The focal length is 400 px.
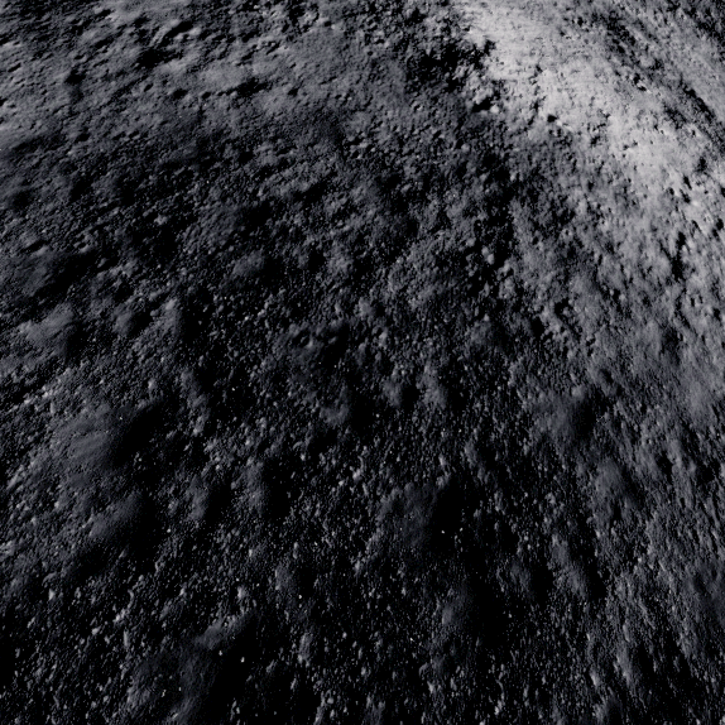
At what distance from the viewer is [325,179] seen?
37.6ft

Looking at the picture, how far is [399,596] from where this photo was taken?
678 cm

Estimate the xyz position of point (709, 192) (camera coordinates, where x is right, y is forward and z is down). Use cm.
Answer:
(1572, 1786, -770)

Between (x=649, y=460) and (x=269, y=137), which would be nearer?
(x=649, y=460)

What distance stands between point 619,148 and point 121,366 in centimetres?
2087

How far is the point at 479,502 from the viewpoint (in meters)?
7.73

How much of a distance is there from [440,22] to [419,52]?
4.54m

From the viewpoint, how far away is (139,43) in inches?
498

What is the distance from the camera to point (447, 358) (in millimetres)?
9274

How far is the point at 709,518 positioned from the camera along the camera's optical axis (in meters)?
8.37

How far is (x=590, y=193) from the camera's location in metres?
14.3

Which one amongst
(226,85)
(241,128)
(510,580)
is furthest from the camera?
(226,85)

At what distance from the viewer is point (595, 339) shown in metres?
10.5

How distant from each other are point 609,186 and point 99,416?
1774cm

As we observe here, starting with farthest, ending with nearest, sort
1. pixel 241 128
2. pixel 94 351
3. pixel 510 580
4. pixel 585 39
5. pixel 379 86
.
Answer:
pixel 585 39, pixel 379 86, pixel 241 128, pixel 94 351, pixel 510 580

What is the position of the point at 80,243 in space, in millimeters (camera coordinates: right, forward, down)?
(-6305, 9134, -2677)

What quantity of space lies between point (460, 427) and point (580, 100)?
65.2ft

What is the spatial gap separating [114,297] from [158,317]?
1.05m

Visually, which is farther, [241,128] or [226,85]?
[226,85]

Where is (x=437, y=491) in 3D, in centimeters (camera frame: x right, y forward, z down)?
(144, 771, 246)

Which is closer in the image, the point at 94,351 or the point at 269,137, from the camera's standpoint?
the point at 94,351

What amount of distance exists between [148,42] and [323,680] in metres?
17.4

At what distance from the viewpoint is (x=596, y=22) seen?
2995cm
